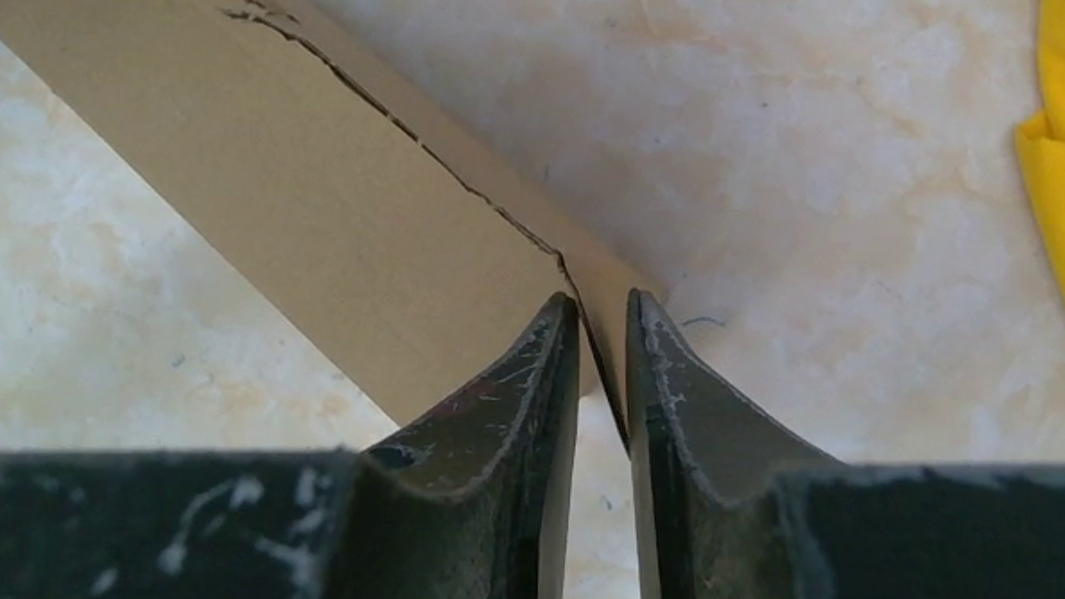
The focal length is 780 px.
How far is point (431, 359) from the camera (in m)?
0.181
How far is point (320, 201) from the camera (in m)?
0.189
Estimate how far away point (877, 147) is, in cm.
36.8
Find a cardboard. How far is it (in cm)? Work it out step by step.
Pixel: (372, 217)
Edges: (176, 207), (330, 21)
Span in the image = √((330 − 176)² + (207 − 21)²) = 241 px
Physical span ≈ 6.3 cm
Depth = focal length × physical span ÷ span in the image = 780 × 6.3 ÷ 241 = 20.4 cm
